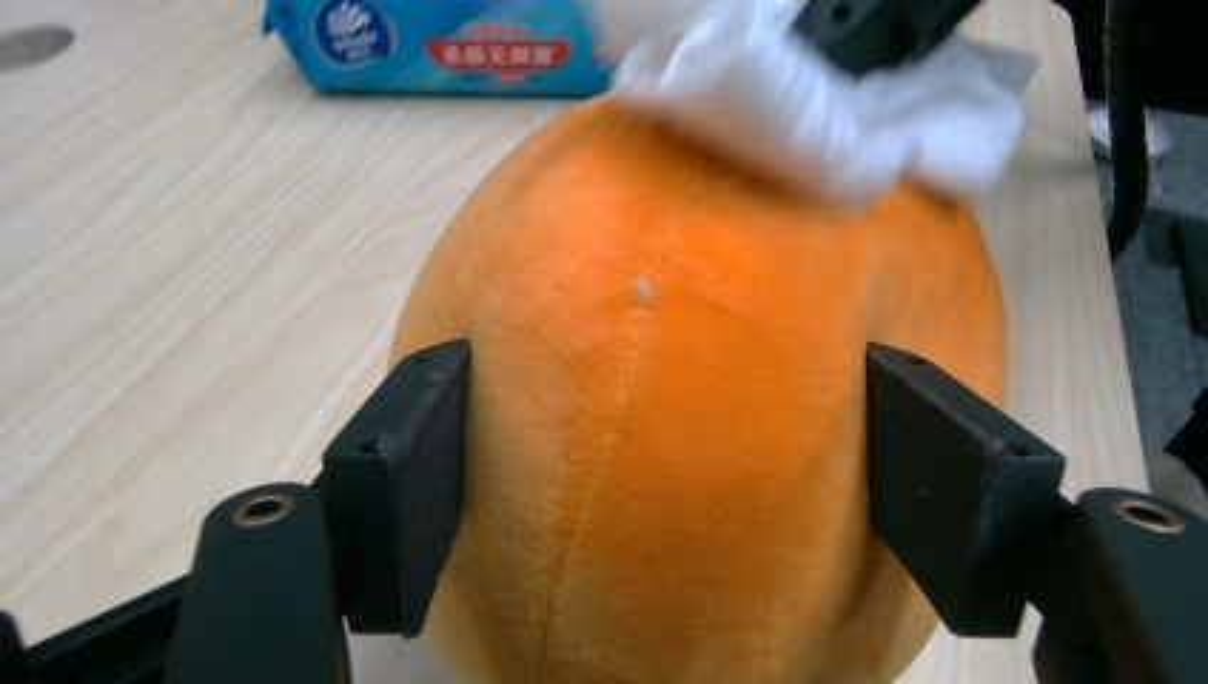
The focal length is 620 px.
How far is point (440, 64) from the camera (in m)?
0.269
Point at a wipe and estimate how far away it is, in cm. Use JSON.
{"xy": [836, 132], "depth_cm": 9.3}
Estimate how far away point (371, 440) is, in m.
0.066
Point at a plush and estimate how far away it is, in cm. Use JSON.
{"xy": [668, 294], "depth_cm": 8.7}
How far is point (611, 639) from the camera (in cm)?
7.4
